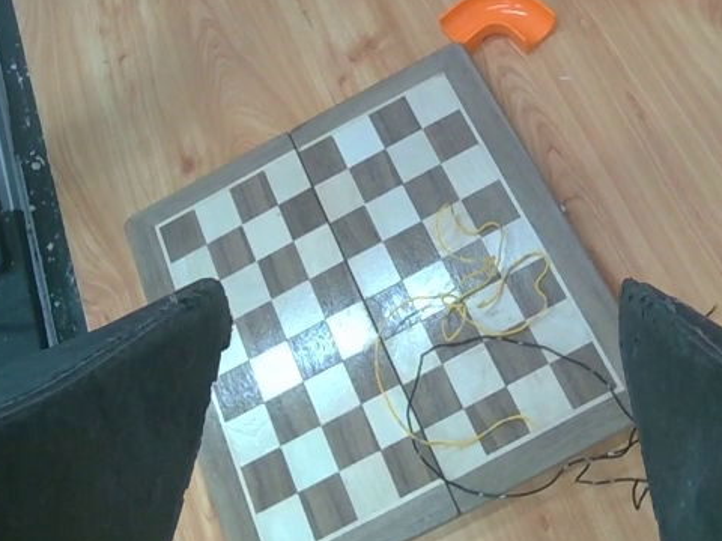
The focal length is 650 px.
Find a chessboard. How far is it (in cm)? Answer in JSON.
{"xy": [343, 227], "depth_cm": 44.9}
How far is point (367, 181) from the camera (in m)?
0.46
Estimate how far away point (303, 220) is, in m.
0.46
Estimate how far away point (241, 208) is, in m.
0.47
